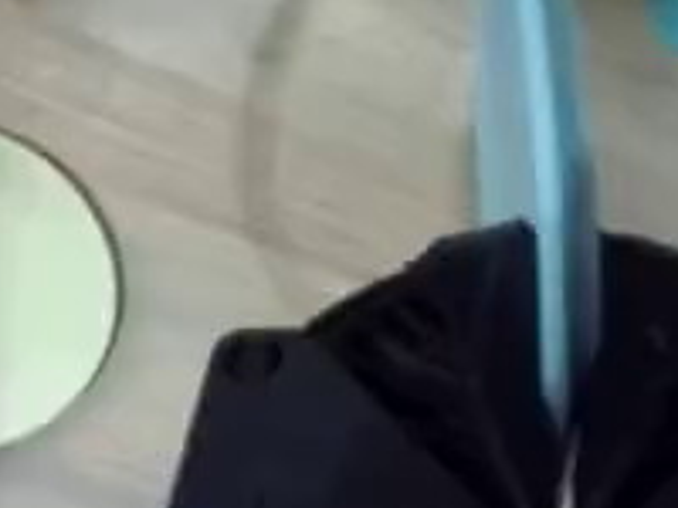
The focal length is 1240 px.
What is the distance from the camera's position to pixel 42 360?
449mm

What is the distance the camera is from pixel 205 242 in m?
0.443

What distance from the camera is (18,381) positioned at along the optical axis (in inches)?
17.77

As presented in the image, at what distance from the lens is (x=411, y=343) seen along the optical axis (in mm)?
159

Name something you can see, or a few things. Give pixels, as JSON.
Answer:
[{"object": "light blue plate", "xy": [537, 194]}]

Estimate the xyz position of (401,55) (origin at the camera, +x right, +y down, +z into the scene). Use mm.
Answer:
(22, -68, 424)

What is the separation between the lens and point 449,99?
1.398 feet

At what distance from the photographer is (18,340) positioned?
449 millimetres

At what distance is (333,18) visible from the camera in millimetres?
422

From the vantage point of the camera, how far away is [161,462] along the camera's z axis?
18.24 inches
